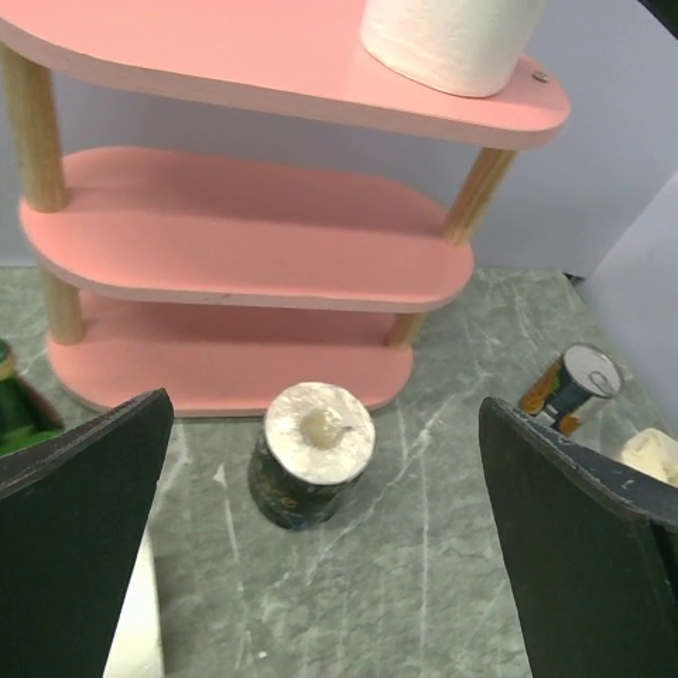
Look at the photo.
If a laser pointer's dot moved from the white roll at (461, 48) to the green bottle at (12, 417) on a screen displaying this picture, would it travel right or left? Left.
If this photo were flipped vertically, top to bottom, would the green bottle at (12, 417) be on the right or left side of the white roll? Left.
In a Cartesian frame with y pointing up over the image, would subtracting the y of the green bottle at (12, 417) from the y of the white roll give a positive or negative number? Positive.
